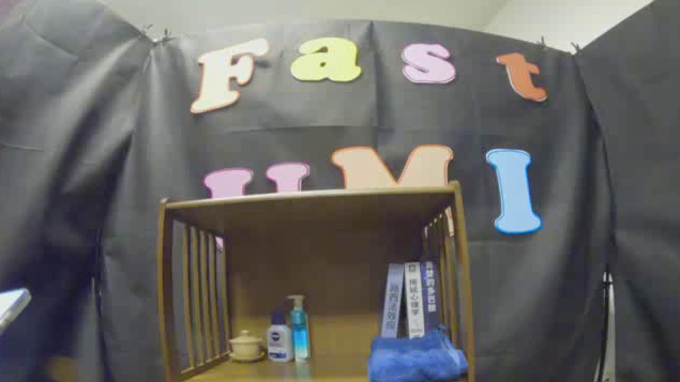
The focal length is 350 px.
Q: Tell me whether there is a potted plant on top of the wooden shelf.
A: No, there is no potted plant on top of the shelf.
Q: Estimate how far from the lens pixel (601, 380) is. I need it in centimeters.
A: Roughly 83.7 cm.
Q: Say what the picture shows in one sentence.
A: The picture shows a wooden shelf holding a few household items and books, set against a black fabric backdrop with colourful letters.
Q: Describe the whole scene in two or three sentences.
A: A wooden shelf with slatted sides stands in front of black fabric decorated with large, colourful letters. Inside it are a small lidded pot, two bottles and a few upright books, with a folded blue cloth in front of the books. A strip of pale wall or ceiling shows above the fabric.
Q: camera to the blue cloth at (418, 360) distance pls
I need it in centimeters.
A: Roughly 50.6 cm.
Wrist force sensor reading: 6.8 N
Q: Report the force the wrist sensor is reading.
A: The wrist force sensor reads 6.8 N.
